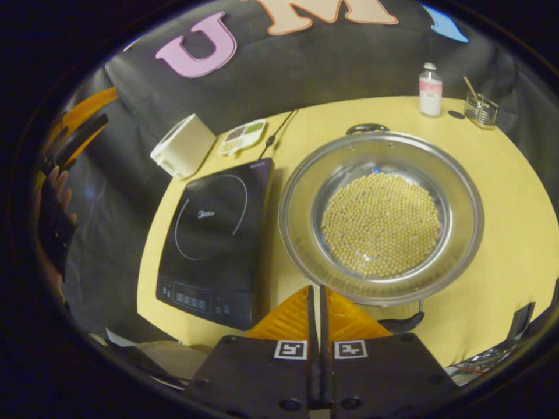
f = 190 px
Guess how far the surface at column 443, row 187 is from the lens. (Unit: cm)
roughly 19.9 cm
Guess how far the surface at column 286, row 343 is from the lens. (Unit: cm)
roughly 6.4 cm
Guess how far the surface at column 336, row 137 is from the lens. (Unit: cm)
roughly 40.7 cm
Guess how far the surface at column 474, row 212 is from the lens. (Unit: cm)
roughly 14.1 cm
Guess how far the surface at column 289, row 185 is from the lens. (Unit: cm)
roughly 26.8 cm
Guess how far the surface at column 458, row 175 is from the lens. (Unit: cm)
roughly 16.7 cm
